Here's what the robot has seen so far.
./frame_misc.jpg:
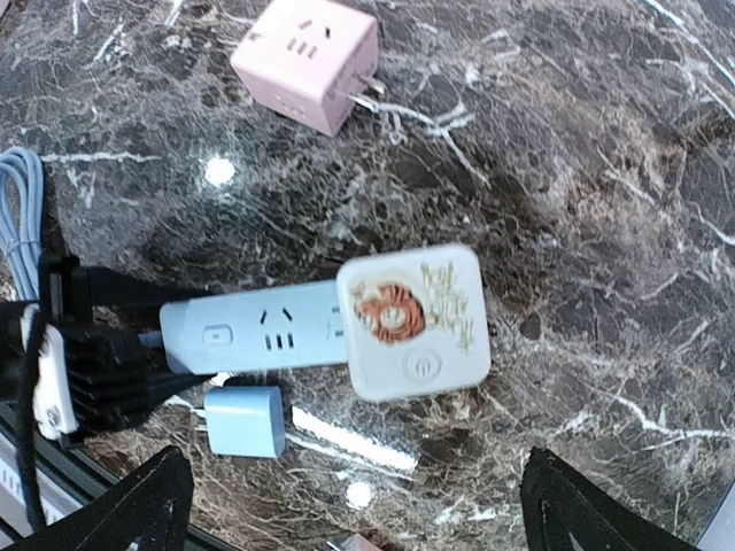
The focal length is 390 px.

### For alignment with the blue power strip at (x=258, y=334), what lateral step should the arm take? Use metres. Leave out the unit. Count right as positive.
-0.054

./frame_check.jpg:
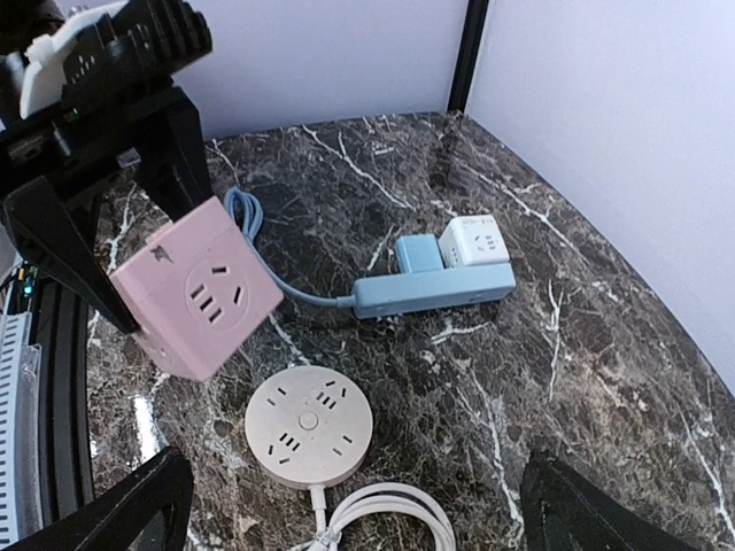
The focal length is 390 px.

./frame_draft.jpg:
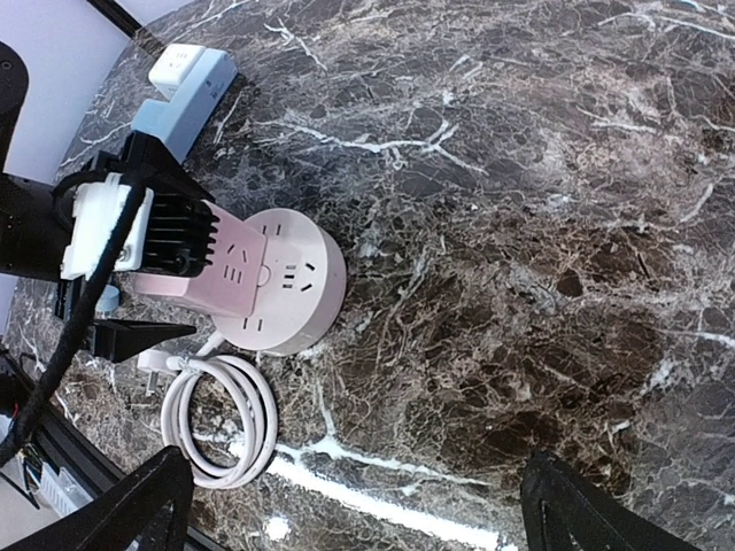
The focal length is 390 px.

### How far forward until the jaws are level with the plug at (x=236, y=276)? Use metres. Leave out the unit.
0.151

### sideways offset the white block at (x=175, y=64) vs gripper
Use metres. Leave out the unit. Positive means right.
-0.204

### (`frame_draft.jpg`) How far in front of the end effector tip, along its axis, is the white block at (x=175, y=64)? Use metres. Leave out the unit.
0.367

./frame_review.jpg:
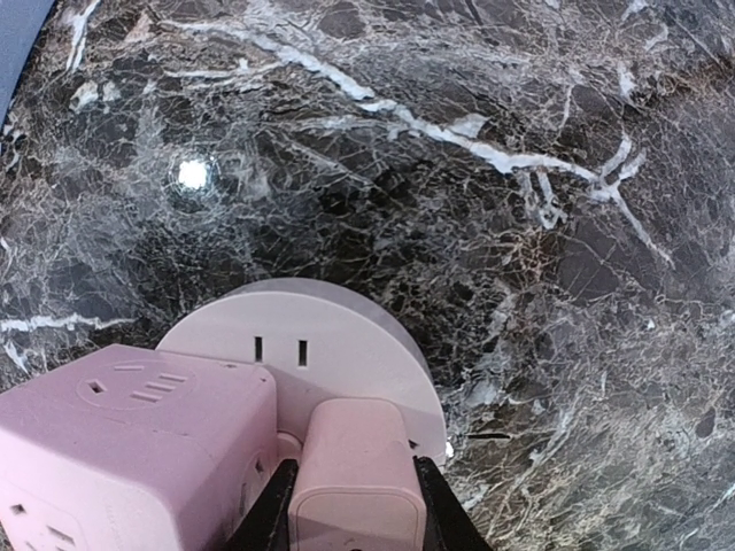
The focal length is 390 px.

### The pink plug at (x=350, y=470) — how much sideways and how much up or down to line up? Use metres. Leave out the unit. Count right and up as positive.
[-0.001, 0.020]

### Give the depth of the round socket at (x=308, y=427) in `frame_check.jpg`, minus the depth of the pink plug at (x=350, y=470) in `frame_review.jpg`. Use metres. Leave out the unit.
0.213

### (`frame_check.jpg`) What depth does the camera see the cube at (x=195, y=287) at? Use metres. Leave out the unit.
0.151

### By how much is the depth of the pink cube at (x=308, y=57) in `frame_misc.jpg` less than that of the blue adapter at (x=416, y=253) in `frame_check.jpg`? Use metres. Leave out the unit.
0.213

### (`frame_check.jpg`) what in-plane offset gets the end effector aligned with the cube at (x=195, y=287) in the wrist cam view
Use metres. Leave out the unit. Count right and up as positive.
[-0.066, 0.018]

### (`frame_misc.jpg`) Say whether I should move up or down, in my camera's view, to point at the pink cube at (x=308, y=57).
up

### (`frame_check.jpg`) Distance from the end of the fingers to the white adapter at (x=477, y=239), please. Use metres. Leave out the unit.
0.345

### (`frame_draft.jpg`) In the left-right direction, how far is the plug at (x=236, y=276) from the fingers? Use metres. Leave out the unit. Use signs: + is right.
-0.076

